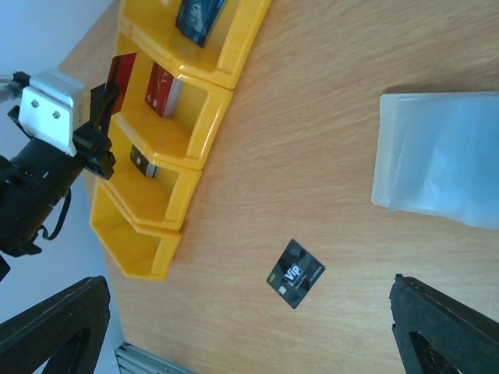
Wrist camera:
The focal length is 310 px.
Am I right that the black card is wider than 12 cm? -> No.
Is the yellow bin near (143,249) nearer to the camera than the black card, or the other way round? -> The black card.
